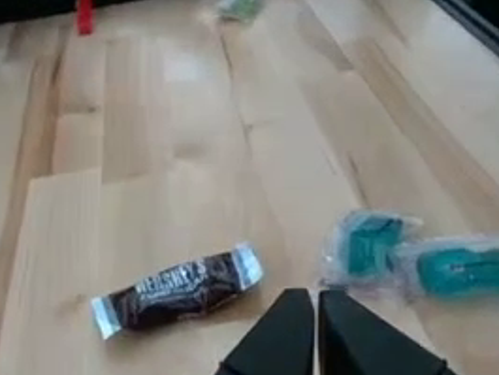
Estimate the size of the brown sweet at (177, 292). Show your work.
Real size ≈ 7.5 cm
Edges: (95, 317), (261, 267)
Apparent size = √((261 − 95)² + (317 − 267)²) = 173 px
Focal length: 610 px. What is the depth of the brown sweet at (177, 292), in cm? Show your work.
Depth = focal length × real size / apparent size = 610 × 7.5 / 173 = 26.4 cm
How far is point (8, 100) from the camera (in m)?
0.446
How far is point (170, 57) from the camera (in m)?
0.476
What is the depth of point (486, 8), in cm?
64.9
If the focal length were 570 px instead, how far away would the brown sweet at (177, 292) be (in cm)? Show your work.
Depth = focal length × real size / apparent size = 570 × 7.5 / 173 = 24.7 cm
